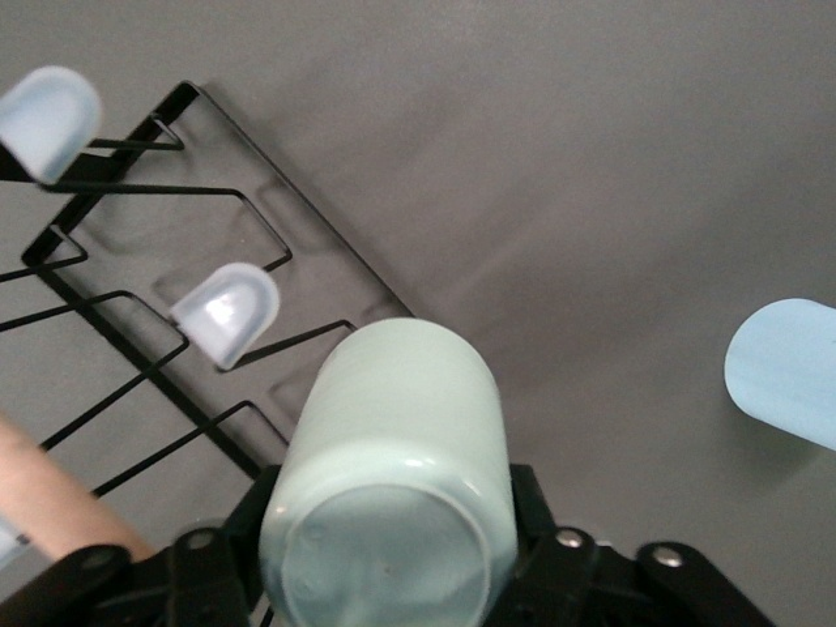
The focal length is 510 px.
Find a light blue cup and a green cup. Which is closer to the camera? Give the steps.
Light blue cup: at (784, 371), depth ≈ 25.9 cm
Green cup: at (392, 457), depth ≈ 11.0 cm
Compare the depths: 11.0 < 25.9
Closer to the camera: green cup
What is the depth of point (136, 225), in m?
0.269
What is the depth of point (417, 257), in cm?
27.9
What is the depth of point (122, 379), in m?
0.283
